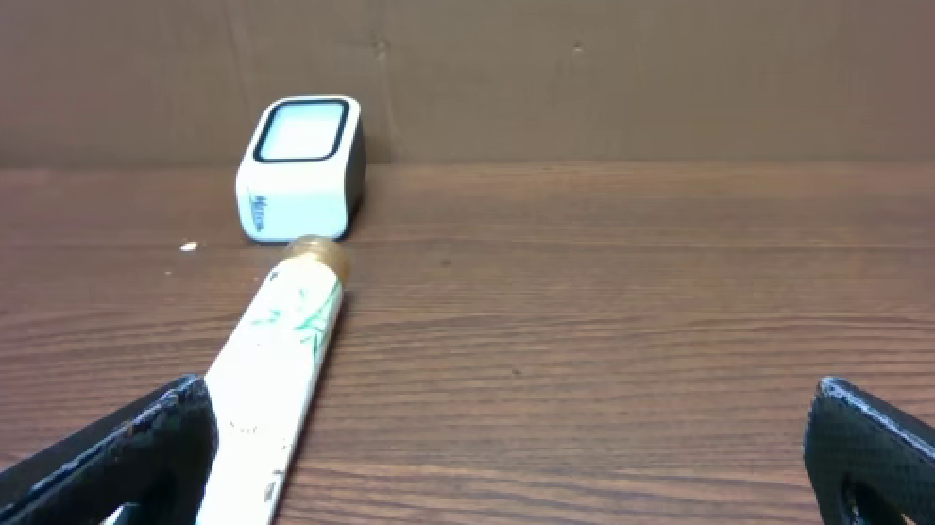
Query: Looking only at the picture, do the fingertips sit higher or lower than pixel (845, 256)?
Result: lower
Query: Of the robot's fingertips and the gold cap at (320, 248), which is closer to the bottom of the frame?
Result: the robot's fingertips
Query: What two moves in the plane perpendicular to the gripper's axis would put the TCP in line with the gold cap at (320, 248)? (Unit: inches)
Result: 5.2 to the left; 5.7 down
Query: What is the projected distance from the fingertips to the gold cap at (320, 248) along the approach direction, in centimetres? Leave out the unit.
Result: 29.5
